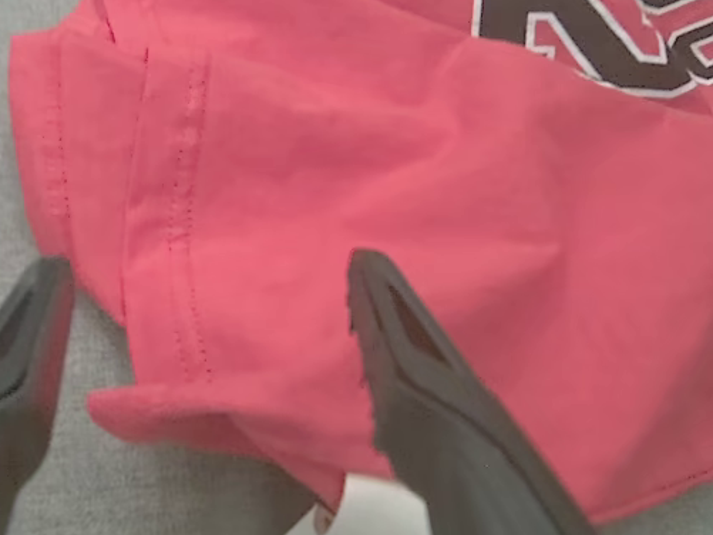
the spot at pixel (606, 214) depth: 8.2 in
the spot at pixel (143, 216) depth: 6.7 in
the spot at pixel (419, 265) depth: 7.1 in
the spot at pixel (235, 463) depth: 6.4 in
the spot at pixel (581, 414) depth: 6.9 in
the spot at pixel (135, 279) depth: 6.3 in
